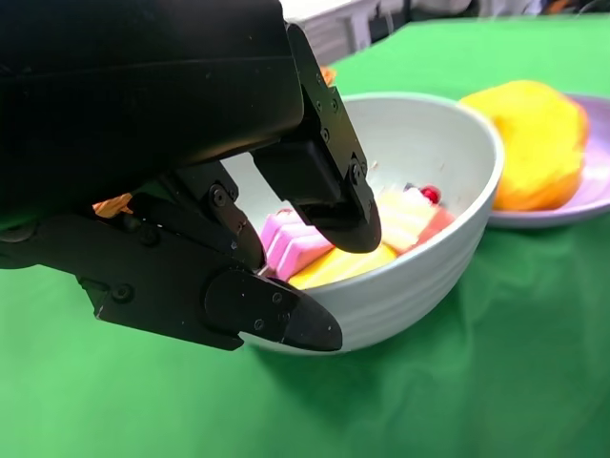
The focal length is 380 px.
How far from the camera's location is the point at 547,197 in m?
0.250

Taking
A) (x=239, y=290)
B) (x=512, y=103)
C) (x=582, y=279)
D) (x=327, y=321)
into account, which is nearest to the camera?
(x=239, y=290)

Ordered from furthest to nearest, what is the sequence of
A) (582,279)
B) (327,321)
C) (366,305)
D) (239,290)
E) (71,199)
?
(582,279)
(366,305)
(327,321)
(239,290)
(71,199)

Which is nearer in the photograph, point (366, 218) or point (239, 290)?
point (239, 290)

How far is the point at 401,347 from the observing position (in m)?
0.219

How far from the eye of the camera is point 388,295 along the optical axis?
16.7cm

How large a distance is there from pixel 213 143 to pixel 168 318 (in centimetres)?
5.0

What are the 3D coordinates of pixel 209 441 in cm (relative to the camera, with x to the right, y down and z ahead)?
(-5.4, 11.1, 19.6)

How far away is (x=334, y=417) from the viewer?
0.193m

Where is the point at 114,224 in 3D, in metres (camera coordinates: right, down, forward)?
(-0.048, -0.001, 0.091)

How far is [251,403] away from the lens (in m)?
0.208

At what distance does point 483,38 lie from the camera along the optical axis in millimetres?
604

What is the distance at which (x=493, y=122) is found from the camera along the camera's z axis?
10.53 inches

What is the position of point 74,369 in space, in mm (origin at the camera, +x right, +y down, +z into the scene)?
(-164, 97, 256)

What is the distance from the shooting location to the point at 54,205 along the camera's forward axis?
0.064m

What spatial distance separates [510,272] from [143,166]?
0.232 m

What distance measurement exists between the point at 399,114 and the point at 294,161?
176mm

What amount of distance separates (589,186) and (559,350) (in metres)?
0.143

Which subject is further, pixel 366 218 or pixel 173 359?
pixel 173 359

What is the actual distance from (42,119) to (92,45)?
1.6 cm

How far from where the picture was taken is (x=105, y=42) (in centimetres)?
6.5

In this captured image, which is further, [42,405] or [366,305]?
[42,405]

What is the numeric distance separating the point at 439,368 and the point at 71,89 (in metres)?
0.207
